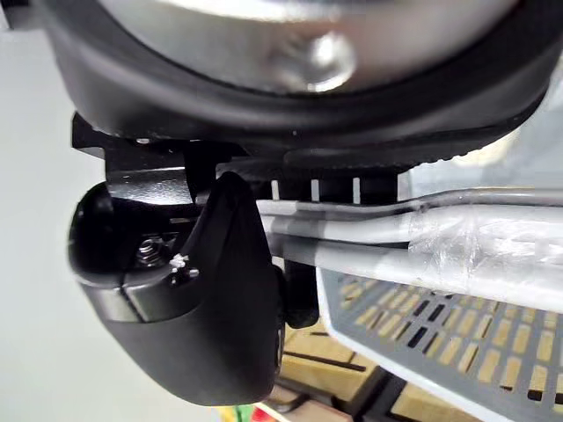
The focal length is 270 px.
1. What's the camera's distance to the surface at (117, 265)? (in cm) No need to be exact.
About 6 centimetres.
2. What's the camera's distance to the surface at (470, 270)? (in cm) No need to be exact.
About 7 centimetres.
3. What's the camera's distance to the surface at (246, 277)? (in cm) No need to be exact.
About 7 centimetres.
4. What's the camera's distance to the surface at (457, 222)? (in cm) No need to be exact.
About 7 centimetres.
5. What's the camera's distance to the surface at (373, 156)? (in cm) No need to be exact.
About 6 centimetres.
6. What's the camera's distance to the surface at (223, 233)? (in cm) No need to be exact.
About 6 centimetres.
